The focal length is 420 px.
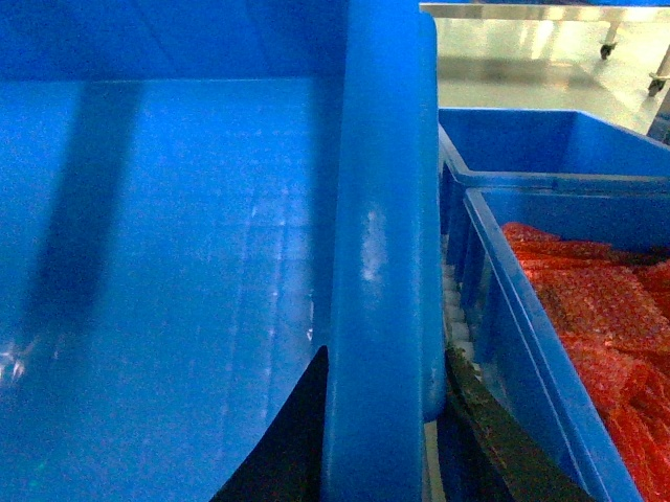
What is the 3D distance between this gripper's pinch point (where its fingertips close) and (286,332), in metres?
0.134

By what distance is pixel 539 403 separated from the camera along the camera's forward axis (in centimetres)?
29.8

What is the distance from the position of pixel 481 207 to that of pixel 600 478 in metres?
0.326

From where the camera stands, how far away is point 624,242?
1.833 ft

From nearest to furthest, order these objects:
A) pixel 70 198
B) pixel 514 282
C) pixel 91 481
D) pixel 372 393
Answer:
pixel 372 393 → pixel 91 481 → pixel 70 198 → pixel 514 282

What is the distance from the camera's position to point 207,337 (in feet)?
0.760

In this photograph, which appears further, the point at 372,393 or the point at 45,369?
the point at 45,369

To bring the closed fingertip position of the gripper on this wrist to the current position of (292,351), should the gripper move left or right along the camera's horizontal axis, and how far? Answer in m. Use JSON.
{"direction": "left", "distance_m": 0.036}

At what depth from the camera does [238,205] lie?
0.256 metres

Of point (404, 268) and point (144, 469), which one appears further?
point (144, 469)

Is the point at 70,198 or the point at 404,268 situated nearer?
the point at 404,268

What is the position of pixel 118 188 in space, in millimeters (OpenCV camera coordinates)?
(-142, -45, 266)

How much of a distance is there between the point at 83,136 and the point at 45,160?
2.9 centimetres

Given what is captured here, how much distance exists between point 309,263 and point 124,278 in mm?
111

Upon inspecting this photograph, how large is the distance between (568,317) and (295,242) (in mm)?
330

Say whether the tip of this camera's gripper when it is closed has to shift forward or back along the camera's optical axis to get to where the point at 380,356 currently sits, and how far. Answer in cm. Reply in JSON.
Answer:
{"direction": "back", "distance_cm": 3.1}

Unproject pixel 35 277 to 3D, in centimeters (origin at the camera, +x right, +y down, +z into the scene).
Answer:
(-18.6, 1.1, 25.3)

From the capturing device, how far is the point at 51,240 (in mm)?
260

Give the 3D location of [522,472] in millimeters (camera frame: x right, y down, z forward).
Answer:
(28, 33, 65)

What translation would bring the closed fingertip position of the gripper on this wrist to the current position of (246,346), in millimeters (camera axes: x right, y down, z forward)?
(-61, 24, 127)

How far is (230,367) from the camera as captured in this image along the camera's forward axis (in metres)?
0.224

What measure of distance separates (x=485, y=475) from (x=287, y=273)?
0.187 metres

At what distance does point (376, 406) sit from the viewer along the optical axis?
0.068 metres

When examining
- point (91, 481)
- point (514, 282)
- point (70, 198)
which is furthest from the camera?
point (514, 282)

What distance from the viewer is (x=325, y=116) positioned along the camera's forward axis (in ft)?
0.897

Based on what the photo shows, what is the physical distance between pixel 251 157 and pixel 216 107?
4.6cm

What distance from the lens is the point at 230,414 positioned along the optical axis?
0.704ft
